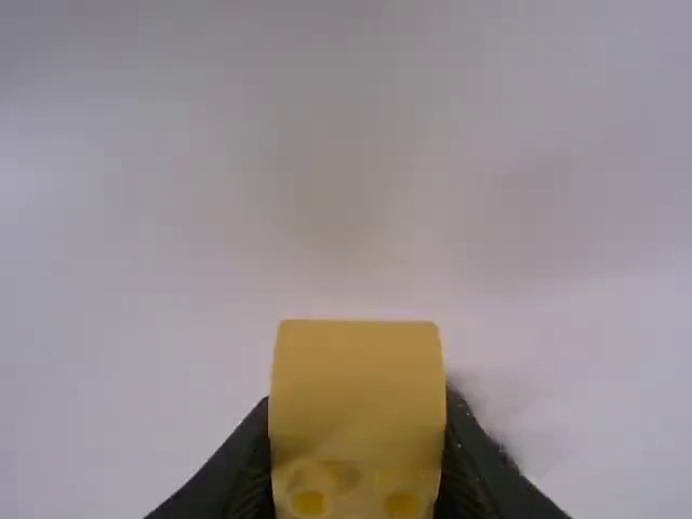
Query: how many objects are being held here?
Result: just one
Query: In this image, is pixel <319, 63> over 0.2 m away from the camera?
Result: no
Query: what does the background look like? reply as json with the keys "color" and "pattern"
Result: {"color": "pale greyish white", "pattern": "plain"}
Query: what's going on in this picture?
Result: a yellow toy block with a smooth curved face is held between two dark gripper fingers, with a plain, pale, blurry background behind it.
